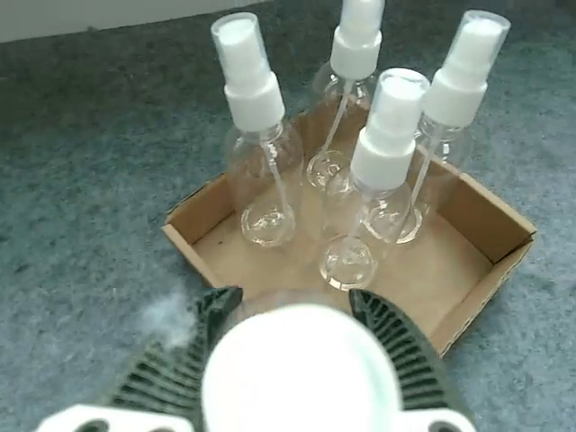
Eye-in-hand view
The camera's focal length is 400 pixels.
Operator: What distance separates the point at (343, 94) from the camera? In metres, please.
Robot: Roughly 0.205 metres from the viewpoint.
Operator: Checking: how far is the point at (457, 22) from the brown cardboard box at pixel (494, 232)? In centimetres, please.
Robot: Roughly 22.5 centimetres in a straight line.
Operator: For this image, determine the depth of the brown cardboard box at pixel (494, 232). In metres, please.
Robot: 0.248 metres from the camera.
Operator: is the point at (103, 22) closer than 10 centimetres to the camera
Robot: no
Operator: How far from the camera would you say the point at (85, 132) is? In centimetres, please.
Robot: It's about 30.6 centimetres away.
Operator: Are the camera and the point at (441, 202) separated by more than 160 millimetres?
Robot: yes
